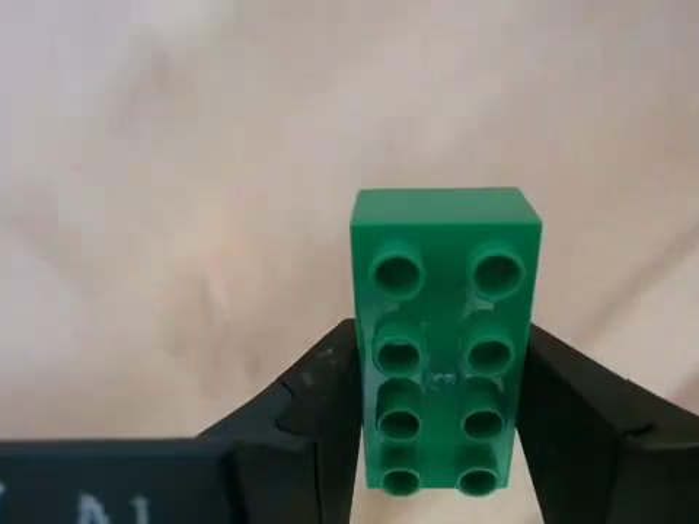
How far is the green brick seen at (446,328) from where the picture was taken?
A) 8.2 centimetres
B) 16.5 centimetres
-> A
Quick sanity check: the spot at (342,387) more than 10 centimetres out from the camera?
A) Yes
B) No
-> B
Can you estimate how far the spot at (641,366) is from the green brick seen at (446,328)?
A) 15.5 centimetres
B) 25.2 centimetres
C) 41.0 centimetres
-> A
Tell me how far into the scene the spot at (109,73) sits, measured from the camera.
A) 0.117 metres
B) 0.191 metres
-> B
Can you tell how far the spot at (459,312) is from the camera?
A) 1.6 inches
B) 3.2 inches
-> B
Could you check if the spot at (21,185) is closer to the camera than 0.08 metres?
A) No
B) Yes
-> A
